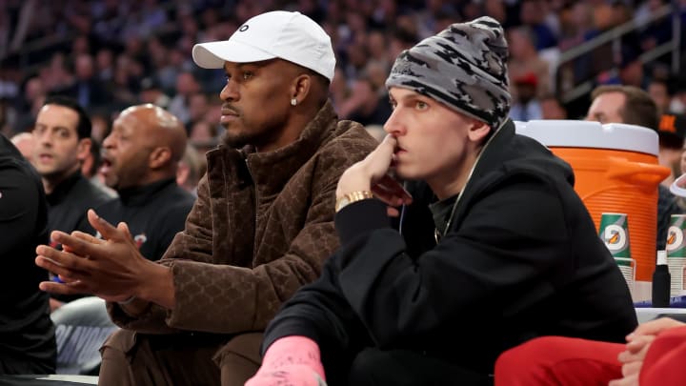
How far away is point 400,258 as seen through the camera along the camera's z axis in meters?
2.01

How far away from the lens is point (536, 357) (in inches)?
72.8

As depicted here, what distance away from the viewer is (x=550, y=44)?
9.38 m

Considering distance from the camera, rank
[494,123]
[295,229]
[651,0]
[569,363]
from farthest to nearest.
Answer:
[651,0] → [295,229] → [494,123] → [569,363]

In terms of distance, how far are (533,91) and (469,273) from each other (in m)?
6.37

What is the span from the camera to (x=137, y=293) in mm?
2508

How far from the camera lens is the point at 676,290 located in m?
2.78

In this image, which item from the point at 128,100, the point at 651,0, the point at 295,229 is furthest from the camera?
the point at 128,100

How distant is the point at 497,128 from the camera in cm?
223

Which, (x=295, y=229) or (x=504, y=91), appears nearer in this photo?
(x=504, y=91)

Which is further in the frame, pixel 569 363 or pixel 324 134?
pixel 324 134

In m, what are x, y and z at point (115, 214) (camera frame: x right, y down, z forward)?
(-1.16, 0.11, 5.33)

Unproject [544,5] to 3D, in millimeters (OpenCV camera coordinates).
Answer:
(1864, -1737, 9664)

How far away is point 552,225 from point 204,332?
1217 millimetres

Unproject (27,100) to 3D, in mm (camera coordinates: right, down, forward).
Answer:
(-4120, -1206, 13625)

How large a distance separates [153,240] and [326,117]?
227 cm

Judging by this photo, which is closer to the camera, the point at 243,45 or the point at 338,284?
the point at 338,284

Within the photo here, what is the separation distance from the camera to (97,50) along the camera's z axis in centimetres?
1436

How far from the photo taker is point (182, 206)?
201 inches

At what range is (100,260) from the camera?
7.90 feet

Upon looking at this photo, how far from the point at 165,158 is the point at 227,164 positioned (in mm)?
2336

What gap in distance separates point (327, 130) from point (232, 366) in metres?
0.75

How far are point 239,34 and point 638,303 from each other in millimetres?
1321
